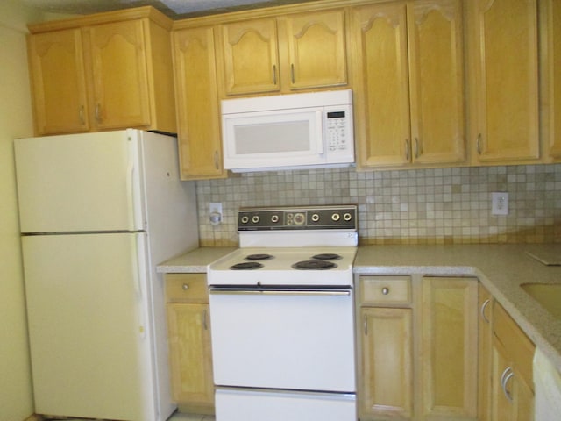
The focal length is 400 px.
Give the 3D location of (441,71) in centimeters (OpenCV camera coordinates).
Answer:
(83, -72, 209)

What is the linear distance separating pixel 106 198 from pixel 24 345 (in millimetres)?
988

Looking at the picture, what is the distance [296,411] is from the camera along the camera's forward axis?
79.3 inches

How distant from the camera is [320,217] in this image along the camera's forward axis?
2.48m

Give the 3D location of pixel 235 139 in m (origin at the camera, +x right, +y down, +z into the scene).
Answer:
(-0.25, -0.40, 2.27)

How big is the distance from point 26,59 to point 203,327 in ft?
5.98

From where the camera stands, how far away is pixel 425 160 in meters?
2.14

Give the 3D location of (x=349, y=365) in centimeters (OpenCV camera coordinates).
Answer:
(33, 75, 196)

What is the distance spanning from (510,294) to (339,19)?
1.59 metres

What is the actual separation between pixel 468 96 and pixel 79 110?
212cm

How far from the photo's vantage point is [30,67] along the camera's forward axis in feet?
7.60

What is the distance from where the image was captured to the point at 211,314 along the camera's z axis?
2.08 meters

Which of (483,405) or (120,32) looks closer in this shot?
(483,405)

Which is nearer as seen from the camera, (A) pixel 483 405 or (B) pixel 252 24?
(A) pixel 483 405

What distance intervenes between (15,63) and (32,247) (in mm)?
1023

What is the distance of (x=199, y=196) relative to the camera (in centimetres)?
272

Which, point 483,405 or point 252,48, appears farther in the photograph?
point 252,48

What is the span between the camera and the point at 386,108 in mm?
2158

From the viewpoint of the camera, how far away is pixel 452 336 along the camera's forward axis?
1.92 meters

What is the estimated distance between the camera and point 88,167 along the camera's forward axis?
2070mm

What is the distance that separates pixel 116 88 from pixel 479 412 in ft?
8.18
